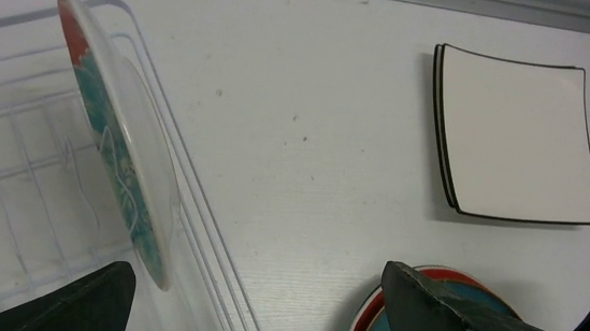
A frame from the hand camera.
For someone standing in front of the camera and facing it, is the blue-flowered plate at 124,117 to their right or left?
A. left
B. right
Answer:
B.
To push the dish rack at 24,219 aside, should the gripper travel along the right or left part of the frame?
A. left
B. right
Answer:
A.
